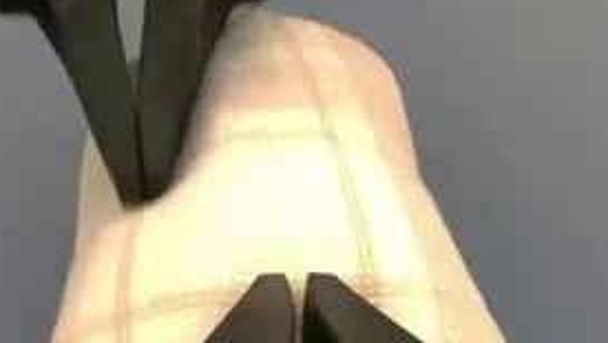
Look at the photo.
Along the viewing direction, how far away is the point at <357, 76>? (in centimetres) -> That's 14.0 centimetres.
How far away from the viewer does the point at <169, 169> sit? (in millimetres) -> Around 120 millimetres.
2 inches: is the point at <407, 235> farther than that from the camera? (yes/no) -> Yes
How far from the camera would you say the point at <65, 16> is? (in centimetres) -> That's 12.1 centimetres.
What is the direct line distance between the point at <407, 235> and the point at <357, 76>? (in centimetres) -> Around 4.4 centimetres.
